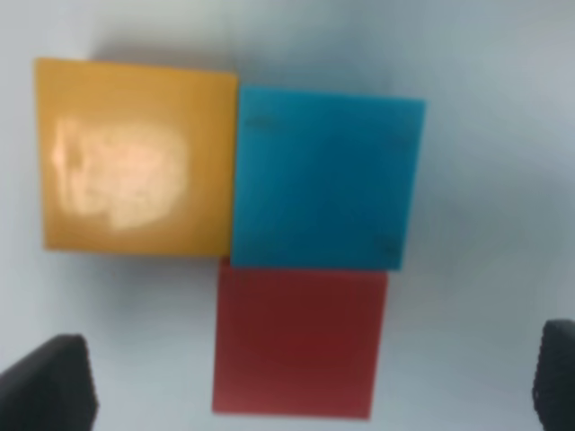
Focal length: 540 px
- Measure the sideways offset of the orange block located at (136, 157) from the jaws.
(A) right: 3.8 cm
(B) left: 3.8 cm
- B
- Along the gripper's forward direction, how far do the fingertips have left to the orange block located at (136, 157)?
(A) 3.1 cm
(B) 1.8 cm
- B
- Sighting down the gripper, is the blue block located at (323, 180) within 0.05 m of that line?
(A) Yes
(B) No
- A
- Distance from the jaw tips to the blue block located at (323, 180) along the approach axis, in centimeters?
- 1.7 cm.
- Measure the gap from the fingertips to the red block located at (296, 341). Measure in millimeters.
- 16 mm.
